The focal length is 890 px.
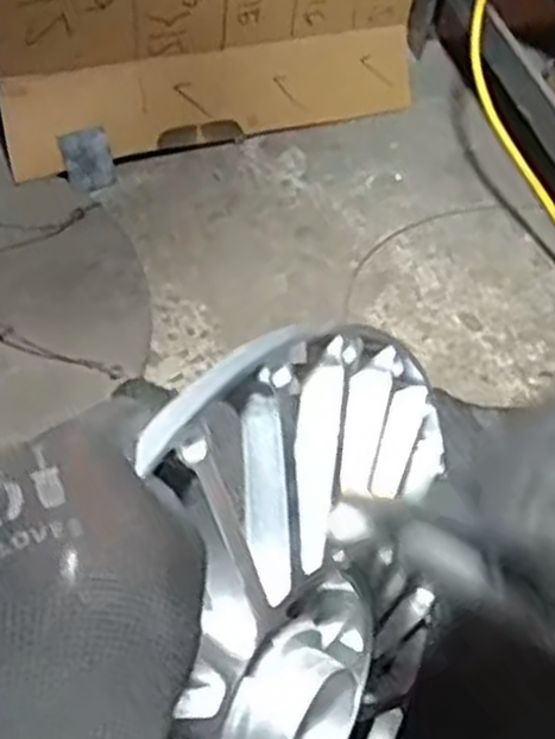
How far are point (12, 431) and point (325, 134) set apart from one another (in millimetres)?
555

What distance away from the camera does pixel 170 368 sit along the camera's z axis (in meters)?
0.93

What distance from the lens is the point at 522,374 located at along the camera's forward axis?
961 millimetres

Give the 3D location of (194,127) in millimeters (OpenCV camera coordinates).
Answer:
(-102, -296, 1087)

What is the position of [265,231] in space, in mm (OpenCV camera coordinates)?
(-14, -161, 1040)

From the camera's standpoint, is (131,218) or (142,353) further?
(131,218)

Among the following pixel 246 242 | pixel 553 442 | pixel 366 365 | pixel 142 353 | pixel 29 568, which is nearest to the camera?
pixel 29 568

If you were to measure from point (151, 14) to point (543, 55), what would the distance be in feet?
1.79

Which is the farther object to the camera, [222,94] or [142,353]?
[222,94]

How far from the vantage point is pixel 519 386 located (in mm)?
955

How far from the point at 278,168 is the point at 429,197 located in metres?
0.19

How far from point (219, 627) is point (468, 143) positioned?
2.920ft

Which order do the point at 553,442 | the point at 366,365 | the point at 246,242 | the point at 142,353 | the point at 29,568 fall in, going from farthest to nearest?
1. the point at 246,242
2. the point at 142,353
3. the point at 366,365
4. the point at 553,442
5. the point at 29,568

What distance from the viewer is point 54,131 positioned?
1032 millimetres

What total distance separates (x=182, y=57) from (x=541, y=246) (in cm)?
47.5

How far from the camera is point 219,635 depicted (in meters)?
0.37

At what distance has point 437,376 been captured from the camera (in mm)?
959

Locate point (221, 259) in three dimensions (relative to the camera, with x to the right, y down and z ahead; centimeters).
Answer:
(-6.4, -12.5, 101.6)

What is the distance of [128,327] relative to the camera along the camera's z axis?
93.9cm

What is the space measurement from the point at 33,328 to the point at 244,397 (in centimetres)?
60.1

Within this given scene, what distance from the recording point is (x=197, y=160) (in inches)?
42.78

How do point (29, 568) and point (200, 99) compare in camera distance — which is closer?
point (29, 568)

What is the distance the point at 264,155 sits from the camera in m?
1.11
